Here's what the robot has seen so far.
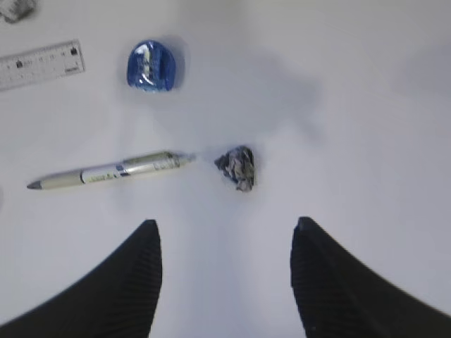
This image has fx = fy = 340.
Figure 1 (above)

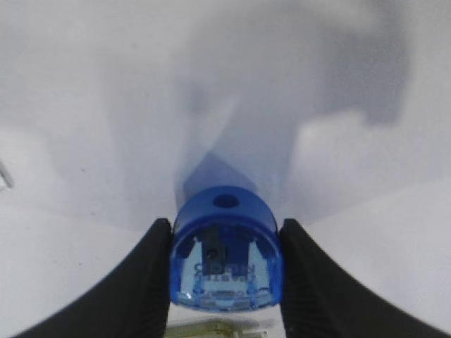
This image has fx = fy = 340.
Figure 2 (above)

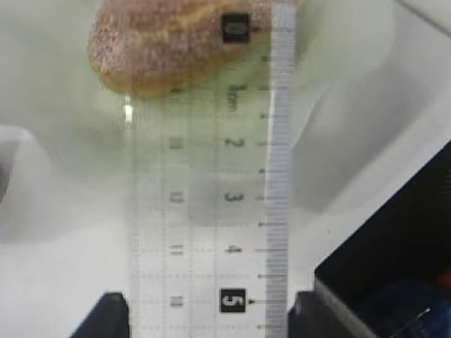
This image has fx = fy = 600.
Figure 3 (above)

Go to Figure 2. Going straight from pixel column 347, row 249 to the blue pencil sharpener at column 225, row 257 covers 62 mm.
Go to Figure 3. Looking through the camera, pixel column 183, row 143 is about 116 mm away.
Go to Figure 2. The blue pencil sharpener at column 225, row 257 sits 96 mm from the camera.
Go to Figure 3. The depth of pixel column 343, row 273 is 193 mm.
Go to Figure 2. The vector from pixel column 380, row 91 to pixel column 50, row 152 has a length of 105 mm.
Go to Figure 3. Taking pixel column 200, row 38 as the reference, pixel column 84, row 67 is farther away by 60 mm.
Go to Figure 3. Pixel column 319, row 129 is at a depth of 314 mm.
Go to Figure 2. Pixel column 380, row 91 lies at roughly 104 mm from the camera.
